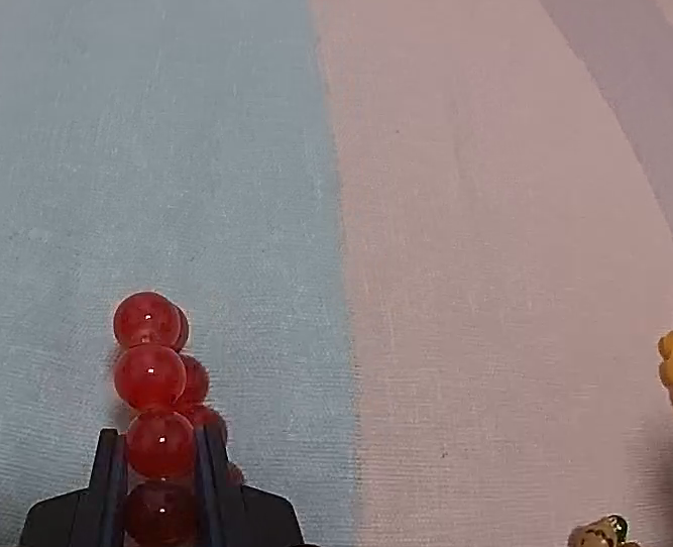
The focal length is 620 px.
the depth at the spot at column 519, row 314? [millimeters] about 187 mm
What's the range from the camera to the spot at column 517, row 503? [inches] about 6.1 in
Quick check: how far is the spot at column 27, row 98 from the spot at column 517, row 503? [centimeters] about 19.2 cm
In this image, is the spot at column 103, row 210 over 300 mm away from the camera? no
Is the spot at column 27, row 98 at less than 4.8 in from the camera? no
